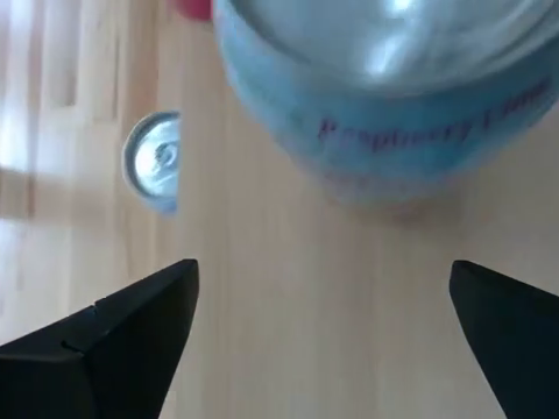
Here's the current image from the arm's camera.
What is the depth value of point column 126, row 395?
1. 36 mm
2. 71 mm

2.

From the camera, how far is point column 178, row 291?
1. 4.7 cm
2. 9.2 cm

2.

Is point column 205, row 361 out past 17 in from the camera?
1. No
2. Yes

1.

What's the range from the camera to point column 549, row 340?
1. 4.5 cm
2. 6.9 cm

2.

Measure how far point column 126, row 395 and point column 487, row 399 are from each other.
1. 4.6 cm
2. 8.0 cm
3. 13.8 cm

3.

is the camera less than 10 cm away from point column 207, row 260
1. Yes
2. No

2.

